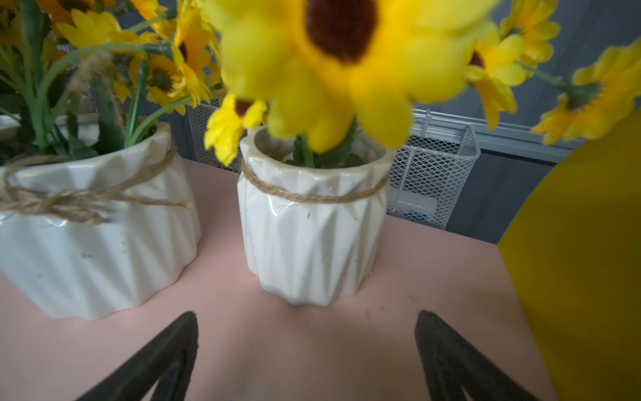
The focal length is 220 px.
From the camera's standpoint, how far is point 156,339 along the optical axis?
77 millimetres

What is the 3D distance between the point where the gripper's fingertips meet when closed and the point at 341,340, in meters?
0.041

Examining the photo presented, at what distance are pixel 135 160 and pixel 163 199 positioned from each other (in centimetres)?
2.4

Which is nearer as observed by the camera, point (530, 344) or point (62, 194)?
point (62, 194)

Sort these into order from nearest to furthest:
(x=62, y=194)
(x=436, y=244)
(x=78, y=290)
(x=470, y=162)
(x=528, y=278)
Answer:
1. (x=62, y=194)
2. (x=78, y=290)
3. (x=528, y=278)
4. (x=436, y=244)
5. (x=470, y=162)

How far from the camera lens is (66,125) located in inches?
4.48

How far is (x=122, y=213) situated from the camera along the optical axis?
0.110 m

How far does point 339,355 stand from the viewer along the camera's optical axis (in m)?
0.119

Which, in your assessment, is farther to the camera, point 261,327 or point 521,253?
point 521,253

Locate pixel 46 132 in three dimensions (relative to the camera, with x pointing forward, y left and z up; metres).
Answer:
(0.108, 0.127, 0.029)

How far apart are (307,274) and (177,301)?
0.272 feet

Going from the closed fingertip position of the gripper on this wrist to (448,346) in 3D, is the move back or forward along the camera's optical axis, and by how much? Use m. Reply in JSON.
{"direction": "back", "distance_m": 0.020}

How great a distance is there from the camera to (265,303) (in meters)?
0.138

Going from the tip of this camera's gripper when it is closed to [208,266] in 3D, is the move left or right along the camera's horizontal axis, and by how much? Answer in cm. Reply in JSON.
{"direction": "left", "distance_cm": 7.3}

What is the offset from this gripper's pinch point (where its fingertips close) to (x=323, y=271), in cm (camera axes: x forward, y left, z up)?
(2.4, -0.5, 1.4)

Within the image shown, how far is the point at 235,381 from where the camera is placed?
106 millimetres

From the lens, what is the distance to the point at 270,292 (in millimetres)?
140

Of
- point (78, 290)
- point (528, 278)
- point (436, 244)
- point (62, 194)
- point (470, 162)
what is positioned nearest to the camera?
point (62, 194)

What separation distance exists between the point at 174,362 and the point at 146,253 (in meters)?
0.067

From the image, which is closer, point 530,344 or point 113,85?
point 113,85

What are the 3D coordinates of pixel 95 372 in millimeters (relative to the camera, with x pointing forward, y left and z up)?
(106, 102, -77)

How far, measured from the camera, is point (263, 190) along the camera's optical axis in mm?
106

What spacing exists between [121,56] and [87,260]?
0.094 meters

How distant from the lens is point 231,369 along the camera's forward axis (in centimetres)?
11.0

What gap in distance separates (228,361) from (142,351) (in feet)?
0.173

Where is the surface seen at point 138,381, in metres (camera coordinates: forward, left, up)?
(0.064, 0.049, -0.049)

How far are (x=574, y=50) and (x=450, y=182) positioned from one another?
193 mm
